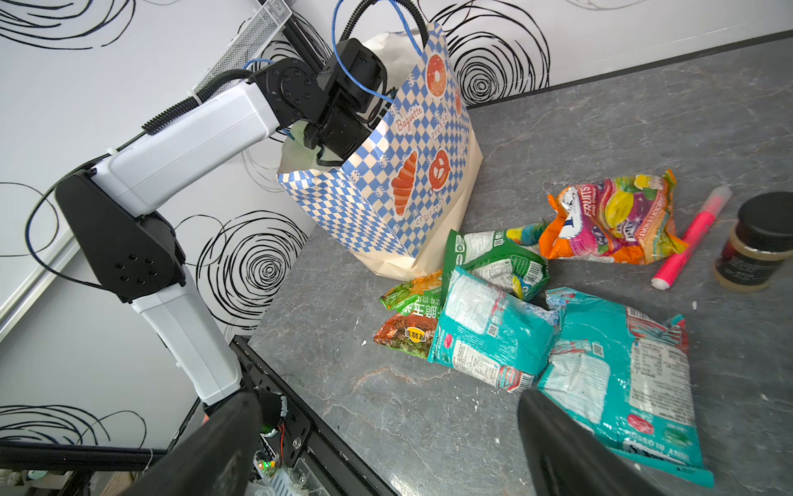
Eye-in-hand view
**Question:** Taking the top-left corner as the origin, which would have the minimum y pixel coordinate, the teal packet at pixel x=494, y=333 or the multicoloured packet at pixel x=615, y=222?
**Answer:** The multicoloured packet.

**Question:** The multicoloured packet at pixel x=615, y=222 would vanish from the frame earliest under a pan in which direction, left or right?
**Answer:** Left.

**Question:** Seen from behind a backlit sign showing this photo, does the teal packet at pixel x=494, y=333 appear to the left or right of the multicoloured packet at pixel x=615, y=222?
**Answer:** Right.

